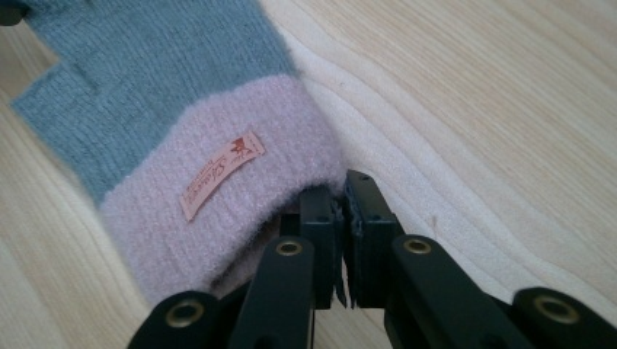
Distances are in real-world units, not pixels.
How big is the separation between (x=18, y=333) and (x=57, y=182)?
0.059 m

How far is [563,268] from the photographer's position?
0.418ft

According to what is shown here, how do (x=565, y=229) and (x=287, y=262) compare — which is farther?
(x=565, y=229)

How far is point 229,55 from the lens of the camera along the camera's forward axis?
131 mm

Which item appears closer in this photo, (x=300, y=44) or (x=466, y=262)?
(x=466, y=262)

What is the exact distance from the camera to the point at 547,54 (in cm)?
15.7

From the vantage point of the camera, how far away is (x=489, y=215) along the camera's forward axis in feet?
0.438

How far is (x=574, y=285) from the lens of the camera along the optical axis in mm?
126

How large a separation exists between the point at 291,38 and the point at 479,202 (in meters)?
0.118

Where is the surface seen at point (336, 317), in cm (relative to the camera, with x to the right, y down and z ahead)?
(1.1, 5.5, 12.1)

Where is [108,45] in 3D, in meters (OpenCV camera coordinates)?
(-0.081, -0.052, 0.127)

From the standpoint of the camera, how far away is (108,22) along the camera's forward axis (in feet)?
0.440

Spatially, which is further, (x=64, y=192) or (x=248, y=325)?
(x=64, y=192)

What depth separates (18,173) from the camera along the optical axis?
0.454 feet

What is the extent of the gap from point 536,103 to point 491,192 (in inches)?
2.06

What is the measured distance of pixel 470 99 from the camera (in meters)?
0.150

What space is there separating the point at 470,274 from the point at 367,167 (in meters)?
0.060
